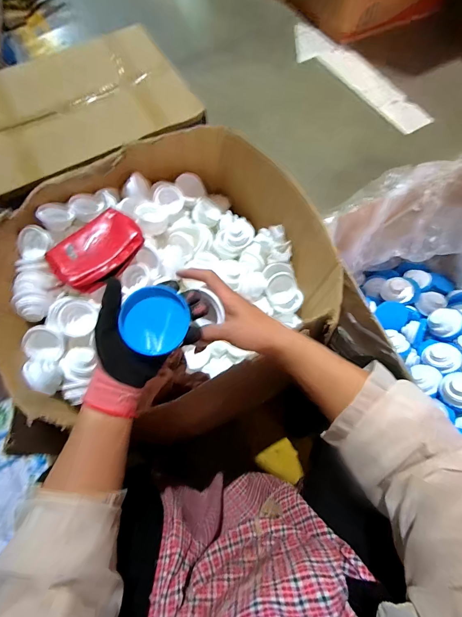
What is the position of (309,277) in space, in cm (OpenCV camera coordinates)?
(17.5, -7.0, 68.6)

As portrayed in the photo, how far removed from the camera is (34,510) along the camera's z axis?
31.3 centimetres

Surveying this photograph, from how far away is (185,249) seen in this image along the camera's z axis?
2.460ft

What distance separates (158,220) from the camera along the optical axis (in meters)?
0.735

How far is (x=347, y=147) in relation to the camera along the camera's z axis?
1.413m

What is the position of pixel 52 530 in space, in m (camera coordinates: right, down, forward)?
(-0.177, 0.219, 0.298)

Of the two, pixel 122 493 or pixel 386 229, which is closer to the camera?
pixel 122 493

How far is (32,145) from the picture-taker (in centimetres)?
75.3

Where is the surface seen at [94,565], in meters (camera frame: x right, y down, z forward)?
(-0.137, 0.257, 0.305)

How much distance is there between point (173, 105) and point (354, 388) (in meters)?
0.845

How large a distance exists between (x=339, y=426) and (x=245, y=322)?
16.0cm

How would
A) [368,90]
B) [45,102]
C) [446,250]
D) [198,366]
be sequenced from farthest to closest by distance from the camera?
[368,90] → [45,102] → [446,250] → [198,366]

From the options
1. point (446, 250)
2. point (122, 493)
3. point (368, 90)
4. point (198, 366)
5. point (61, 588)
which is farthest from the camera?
point (368, 90)

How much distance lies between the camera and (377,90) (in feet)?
4.353

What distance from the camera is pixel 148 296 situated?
358mm

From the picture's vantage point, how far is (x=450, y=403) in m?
0.661

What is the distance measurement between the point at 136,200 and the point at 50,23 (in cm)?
183.7

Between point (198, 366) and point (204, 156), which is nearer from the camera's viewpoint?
point (198, 366)

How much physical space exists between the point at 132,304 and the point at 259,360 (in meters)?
0.234

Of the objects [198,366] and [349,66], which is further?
[349,66]

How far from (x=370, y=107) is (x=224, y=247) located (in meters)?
1.057

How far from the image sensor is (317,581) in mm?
254

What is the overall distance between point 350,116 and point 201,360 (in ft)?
4.379
